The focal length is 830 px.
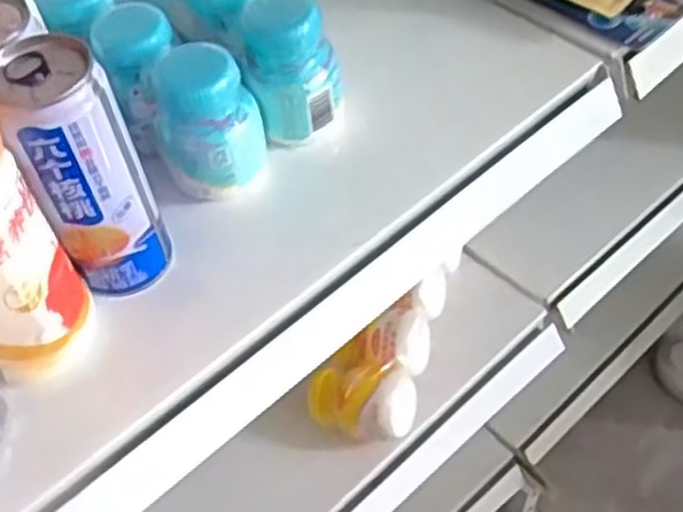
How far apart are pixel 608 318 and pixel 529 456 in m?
0.20

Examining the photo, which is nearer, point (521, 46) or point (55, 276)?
point (55, 276)

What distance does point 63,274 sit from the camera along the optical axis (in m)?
0.39

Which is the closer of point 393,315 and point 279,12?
point 279,12

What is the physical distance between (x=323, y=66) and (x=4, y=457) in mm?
262

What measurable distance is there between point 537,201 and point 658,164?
0.14 metres

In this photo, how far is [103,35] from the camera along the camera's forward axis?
45.0 centimetres

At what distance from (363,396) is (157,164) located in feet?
0.87

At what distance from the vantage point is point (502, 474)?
967 millimetres

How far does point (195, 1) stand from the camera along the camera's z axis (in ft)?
1.55

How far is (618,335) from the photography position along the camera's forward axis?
1042 millimetres

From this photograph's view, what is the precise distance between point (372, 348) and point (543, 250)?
43.0cm

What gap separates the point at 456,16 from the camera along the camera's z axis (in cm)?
55.3

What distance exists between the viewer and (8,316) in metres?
0.37

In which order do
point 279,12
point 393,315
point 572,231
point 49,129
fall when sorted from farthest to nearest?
point 572,231, point 393,315, point 279,12, point 49,129

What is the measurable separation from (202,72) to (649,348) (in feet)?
3.00

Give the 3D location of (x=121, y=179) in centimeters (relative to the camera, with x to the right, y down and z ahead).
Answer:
(-10.3, -3.6, 38.5)

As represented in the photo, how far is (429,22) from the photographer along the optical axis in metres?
0.56

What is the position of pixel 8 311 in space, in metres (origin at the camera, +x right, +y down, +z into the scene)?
(-0.146, 0.024, 0.364)

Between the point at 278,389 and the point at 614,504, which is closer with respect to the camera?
the point at 278,389

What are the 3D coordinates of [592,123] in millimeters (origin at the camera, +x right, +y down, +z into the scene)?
(157, -83, 519)

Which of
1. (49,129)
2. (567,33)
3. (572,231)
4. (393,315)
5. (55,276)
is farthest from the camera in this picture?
(572,231)

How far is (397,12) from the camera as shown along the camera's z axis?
569mm
